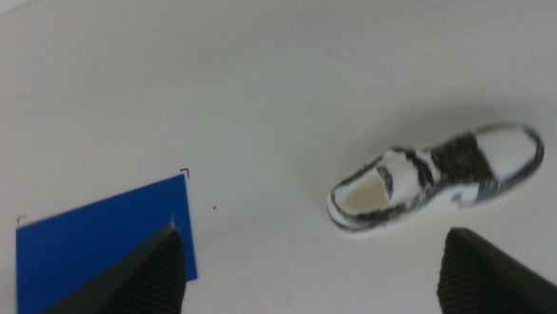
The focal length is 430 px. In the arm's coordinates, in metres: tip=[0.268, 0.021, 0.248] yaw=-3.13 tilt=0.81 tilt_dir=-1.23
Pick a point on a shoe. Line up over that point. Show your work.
Shoe: pixel (431, 177)
Where the gripper would land: (400, 305)
Error right in the image ≈ 0.035 m
Error up in the image ≈ 0.075 m
Image right, in the arm's axes = (cos(yaw), sin(yaw)) = (cos(-3.13), sin(-3.13)) = (-1.000, -0.012)
Image up, in the arm's axes = (-sin(yaw), cos(yaw)) = (0.012, -1.000)
Move = error right * image right + error up * image up = 0.035 * (-1.000, -0.012) + 0.075 * (0.012, -1.000) = (-0.034, -0.075) m
Goal = tip + move = (0.268, 0.021) + (-0.034, -0.075) = (0.234, -0.054) m
Distance to move = sqrt((-0.034)^2 + (-0.075)^2) = 0.082 m
Lined up already (within 0.02 m)? 0.082 >= 0.02, so no
